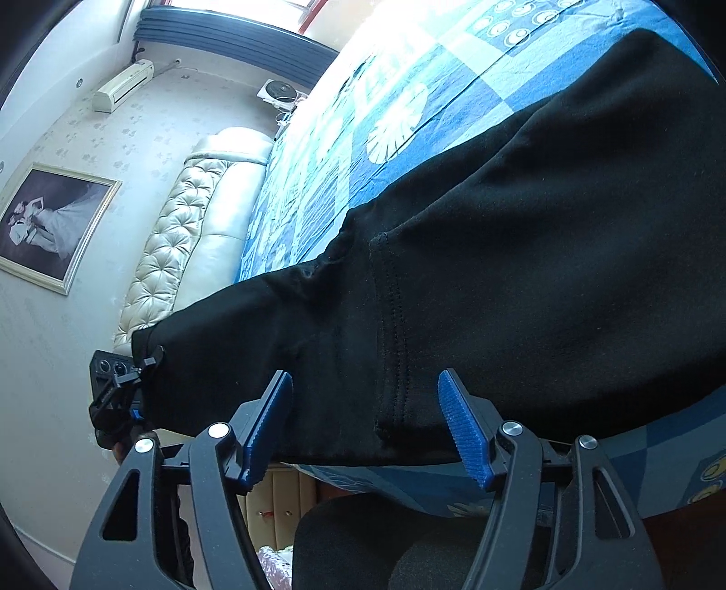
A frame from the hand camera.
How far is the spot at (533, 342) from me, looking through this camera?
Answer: 9.7 centimetres
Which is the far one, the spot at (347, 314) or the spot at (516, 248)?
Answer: the spot at (347, 314)
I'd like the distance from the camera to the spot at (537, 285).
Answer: 10.2 centimetres
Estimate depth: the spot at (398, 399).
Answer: 15.4 centimetres
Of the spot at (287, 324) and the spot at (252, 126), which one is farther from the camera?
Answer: the spot at (252, 126)
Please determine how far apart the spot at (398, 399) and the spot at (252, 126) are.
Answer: 261.8 centimetres
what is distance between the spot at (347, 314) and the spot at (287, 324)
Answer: 7.0 centimetres
